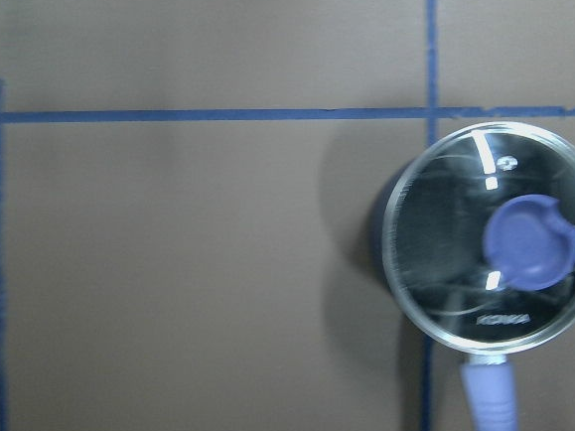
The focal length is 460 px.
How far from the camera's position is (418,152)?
0.437 meters

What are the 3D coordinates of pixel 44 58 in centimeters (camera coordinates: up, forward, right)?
(14.5, 42.8, -22.4)

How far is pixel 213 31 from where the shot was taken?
1.415 ft

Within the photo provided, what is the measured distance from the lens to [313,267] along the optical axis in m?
0.434

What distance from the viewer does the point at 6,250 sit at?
428 mm

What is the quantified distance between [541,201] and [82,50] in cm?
40.3

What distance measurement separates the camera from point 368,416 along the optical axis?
43.5cm

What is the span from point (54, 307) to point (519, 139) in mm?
427

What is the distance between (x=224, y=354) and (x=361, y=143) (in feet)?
0.775

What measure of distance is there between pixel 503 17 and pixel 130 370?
483 mm

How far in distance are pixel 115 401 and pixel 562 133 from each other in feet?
1.617

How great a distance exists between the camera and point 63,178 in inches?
16.87

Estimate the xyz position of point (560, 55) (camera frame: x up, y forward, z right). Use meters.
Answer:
(0.152, 0.440, 0.259)

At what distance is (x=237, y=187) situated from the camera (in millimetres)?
433

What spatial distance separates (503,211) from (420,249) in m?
0.073

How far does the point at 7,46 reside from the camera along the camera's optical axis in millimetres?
427

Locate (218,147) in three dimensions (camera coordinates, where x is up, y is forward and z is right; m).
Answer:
(0.063, 0.432, -0.064)

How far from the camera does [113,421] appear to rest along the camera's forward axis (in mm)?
429
